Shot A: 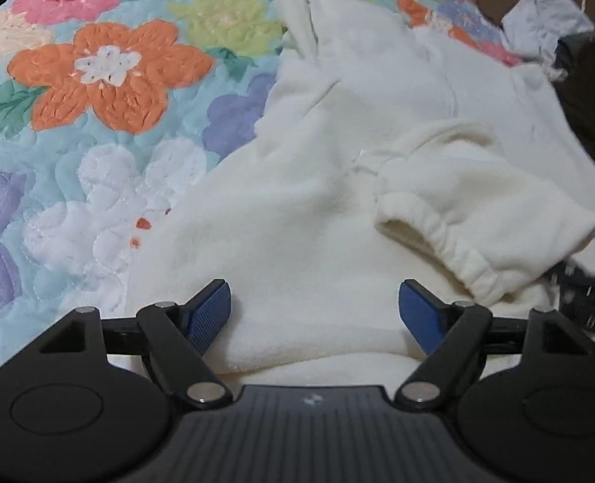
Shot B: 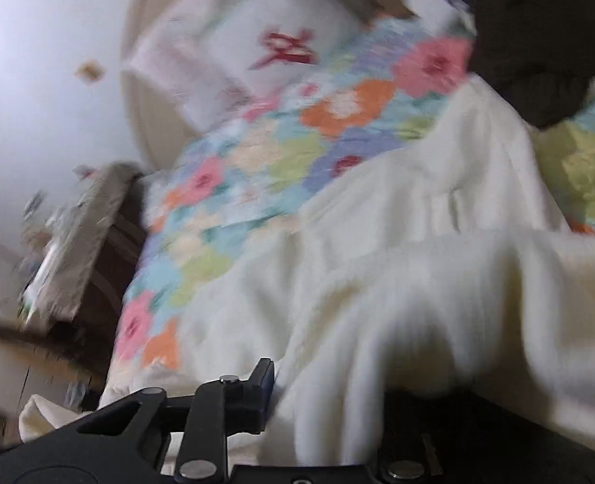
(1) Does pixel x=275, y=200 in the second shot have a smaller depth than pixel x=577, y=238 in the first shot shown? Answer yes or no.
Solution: No
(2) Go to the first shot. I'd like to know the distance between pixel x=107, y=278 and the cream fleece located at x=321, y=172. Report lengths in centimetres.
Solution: 14.2
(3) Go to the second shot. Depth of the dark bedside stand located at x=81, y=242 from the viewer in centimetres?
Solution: 114.5
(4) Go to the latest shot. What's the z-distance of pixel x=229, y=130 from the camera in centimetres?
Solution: 86.3
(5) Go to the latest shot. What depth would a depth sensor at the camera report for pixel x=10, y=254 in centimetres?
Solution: 207.7
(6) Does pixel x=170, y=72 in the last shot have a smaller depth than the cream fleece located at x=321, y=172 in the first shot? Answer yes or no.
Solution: No
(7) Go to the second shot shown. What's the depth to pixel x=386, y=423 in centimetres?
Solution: 6.9
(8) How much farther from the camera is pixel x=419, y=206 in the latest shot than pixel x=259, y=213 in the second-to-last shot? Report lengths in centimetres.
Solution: 13.5
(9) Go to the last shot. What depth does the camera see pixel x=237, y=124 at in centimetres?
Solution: 85.7
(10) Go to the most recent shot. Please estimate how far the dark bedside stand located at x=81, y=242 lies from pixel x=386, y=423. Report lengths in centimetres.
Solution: 135.6
